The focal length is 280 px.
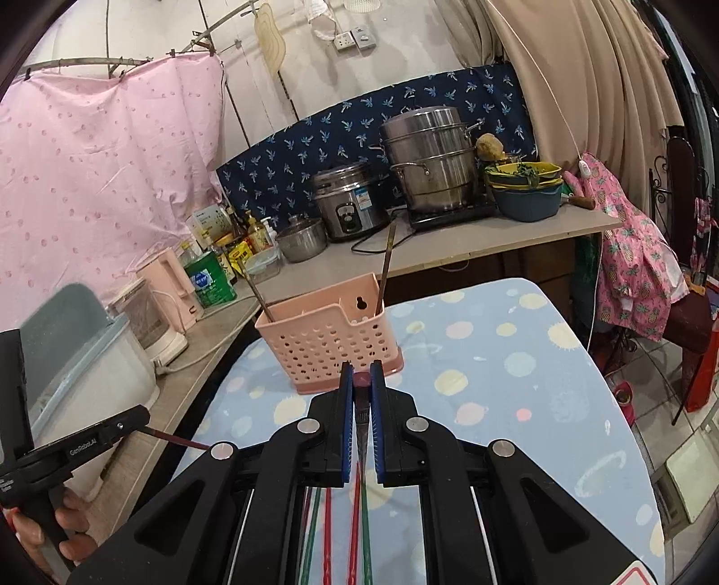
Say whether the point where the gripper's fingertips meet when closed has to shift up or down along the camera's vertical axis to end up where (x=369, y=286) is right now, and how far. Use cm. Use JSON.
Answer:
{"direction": "up", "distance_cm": 6.0}

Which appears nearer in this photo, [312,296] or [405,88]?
[312,296]

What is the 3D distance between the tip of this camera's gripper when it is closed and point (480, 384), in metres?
0.275

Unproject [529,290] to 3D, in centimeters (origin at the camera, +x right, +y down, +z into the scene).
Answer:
(32.3, -2.3, 46.7)

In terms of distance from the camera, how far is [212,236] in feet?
3.613

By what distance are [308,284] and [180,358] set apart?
1.339ft

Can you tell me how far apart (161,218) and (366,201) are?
0.791m

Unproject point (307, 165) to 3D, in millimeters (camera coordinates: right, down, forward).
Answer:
(-237, -602, 1109)

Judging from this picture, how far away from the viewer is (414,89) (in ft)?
2.851

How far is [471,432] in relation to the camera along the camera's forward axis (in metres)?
0.285

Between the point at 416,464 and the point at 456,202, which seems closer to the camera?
the point at 416,464

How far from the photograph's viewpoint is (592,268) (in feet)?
2.190

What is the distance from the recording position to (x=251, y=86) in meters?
0.990

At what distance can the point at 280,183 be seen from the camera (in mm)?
1173

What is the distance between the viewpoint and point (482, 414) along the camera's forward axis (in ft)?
0.985

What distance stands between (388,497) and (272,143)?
1.298 metres

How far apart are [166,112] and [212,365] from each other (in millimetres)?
1091

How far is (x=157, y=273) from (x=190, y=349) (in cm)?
25.8

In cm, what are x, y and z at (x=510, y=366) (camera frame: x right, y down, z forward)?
(20.9, 8.9, 34.4)

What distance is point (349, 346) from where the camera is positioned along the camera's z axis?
0.397 metres

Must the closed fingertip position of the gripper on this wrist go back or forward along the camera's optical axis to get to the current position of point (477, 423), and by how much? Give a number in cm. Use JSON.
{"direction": "forward", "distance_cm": 16.3}

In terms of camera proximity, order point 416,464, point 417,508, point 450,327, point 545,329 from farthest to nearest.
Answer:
point 450,327 > point 545,329 > point 417,508 > point 416,464

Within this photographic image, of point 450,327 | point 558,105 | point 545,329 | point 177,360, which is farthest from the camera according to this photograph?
point 558,105

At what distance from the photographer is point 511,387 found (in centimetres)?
31.3

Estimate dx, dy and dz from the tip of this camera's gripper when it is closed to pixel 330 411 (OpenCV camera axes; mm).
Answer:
(-11, 0, -41)

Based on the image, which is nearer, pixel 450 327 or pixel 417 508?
pixel 417 508

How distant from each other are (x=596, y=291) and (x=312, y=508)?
97.1cm
